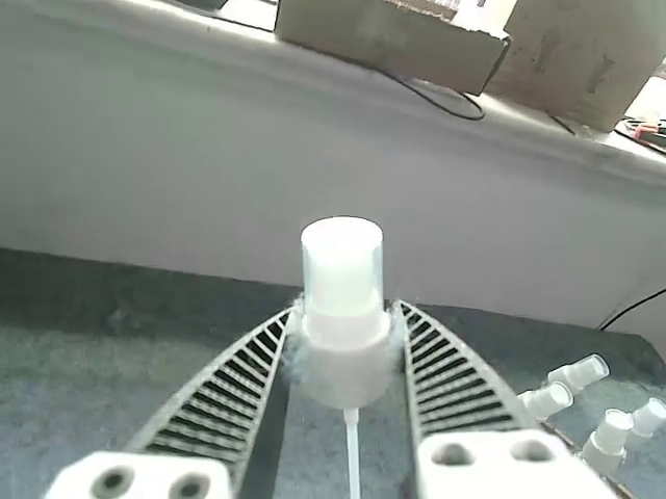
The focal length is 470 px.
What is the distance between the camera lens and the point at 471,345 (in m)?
0.587

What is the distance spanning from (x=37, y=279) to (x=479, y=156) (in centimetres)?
45.5

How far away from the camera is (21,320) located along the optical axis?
15.93 inches

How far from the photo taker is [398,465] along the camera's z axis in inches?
16.16

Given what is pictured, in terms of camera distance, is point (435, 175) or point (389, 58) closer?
point (389, 58)

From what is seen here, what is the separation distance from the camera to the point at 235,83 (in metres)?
0.411

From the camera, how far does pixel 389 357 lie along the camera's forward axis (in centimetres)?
10.9

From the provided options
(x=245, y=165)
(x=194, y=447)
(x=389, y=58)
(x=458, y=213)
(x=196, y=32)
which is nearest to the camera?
(x=194, y=447)

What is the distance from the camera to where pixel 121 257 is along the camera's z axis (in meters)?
0.487

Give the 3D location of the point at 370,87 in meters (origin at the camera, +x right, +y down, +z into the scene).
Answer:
(0.034, -0.143, 0.419)

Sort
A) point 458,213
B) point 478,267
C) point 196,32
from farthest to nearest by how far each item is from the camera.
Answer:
point 478,267, point 458,213, point 196,32

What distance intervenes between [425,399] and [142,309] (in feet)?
1.389

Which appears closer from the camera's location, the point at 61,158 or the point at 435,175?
the point at 61,158

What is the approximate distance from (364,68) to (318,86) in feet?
0.145

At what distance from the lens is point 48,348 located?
392mm

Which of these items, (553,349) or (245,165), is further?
(553,349)

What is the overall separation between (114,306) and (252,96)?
0.238 m

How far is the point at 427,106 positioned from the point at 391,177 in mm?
83

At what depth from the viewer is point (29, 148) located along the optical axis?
1.340 feet

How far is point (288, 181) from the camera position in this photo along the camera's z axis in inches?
18.69

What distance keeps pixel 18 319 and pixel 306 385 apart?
1.290 feet

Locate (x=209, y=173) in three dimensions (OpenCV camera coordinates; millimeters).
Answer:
(-119, -72, 454)

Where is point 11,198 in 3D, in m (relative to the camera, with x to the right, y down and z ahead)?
(-0.293, -0.046, 0.430)
